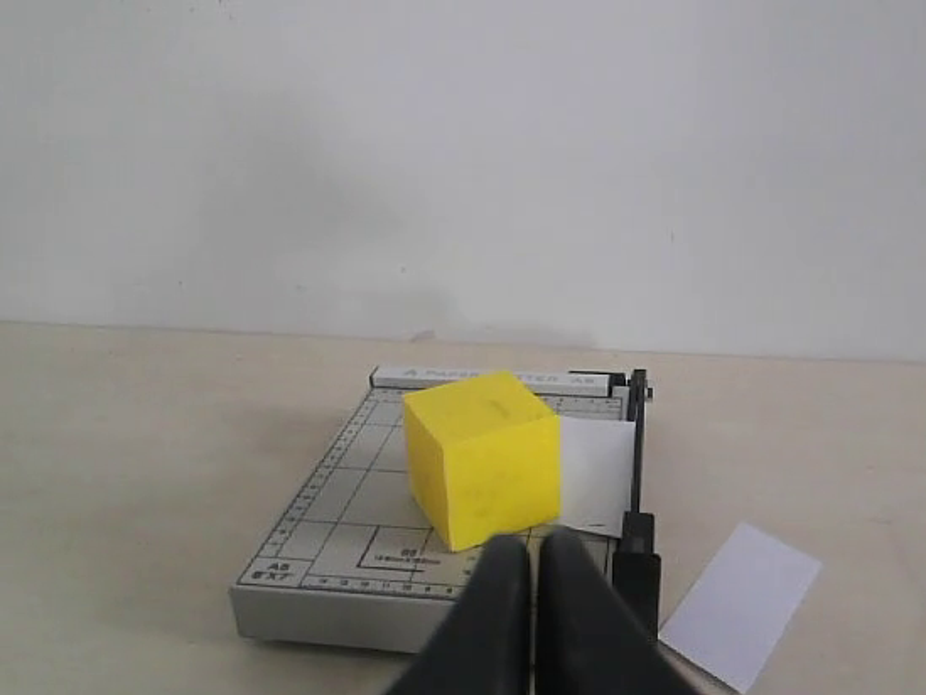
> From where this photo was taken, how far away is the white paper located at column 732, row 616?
Around 16.4 in.
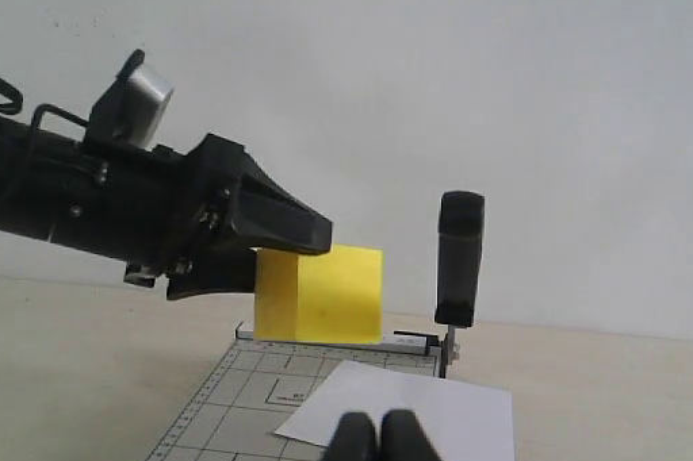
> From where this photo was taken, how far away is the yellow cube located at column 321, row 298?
Around 14.0 in.
